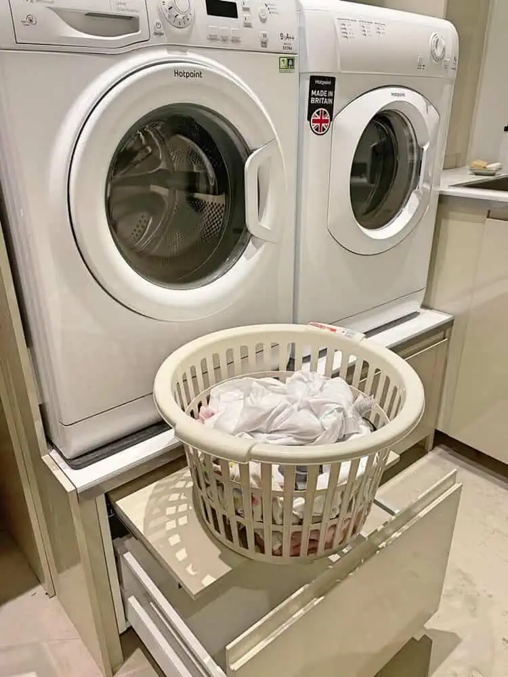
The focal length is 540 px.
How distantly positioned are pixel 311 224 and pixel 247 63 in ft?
1.21

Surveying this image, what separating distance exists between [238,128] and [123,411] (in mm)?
596

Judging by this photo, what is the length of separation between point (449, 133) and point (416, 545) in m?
1.62

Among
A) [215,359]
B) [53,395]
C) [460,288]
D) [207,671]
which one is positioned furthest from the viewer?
[460,288]

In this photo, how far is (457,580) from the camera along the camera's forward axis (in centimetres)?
134

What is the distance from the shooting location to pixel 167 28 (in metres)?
0.89

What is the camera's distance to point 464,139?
6.90 feet

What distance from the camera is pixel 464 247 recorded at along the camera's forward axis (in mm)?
1573

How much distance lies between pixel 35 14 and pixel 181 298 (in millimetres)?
509

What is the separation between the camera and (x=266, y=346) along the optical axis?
1.18 meters

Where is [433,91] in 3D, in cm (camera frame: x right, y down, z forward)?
(46, -63, 138)

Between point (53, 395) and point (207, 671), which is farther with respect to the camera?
point (53, 395)

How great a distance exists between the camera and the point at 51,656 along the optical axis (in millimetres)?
1187

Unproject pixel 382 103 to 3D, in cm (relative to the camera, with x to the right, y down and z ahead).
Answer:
(30, -54, 124)

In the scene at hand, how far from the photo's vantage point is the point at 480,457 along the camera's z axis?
1.77 metres

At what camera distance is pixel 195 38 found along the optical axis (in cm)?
93

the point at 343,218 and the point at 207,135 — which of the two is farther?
the point at 343,218

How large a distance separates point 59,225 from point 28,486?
636 millimetres

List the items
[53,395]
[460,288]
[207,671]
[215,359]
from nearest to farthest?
[207,671] → [53,395] → [215,359] → [460,288]

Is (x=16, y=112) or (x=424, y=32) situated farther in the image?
(x=424, y=32)

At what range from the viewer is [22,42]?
76 centimetres

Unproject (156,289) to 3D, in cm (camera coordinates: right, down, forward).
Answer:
(-18, -9, 102)

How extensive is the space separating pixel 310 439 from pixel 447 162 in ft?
5.11
